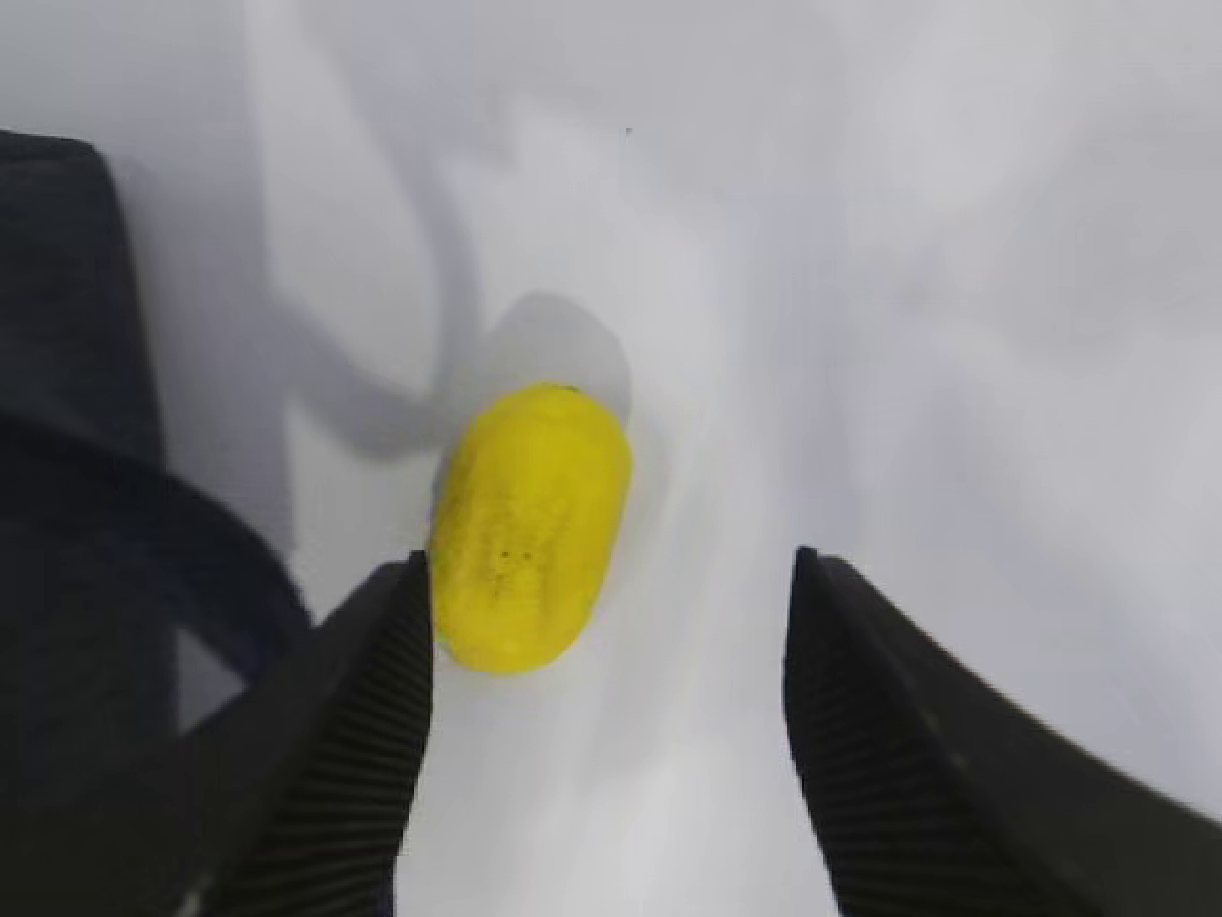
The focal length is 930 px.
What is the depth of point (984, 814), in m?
0.067
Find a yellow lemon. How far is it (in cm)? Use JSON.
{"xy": [541, 467], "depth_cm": 22.5}
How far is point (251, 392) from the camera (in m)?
0.259
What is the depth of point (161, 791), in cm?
7.1
